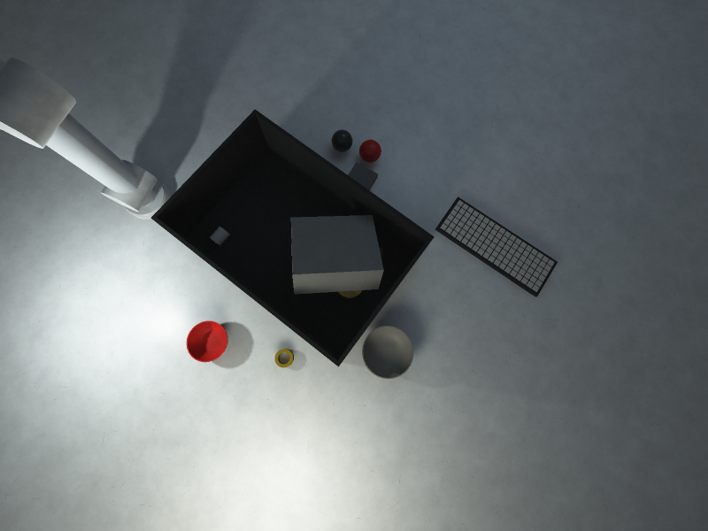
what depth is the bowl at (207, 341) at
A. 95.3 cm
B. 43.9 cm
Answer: A
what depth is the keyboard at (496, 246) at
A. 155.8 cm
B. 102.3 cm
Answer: B
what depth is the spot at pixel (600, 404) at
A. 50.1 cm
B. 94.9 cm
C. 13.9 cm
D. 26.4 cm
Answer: B
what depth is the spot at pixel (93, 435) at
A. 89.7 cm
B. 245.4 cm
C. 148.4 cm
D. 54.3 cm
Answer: A
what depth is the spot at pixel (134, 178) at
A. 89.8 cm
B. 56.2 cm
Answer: A
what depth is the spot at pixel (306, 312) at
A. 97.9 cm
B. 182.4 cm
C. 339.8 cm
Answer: A
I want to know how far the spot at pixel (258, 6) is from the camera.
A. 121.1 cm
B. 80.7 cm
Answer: A
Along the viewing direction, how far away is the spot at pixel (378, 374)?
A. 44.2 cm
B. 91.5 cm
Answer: B
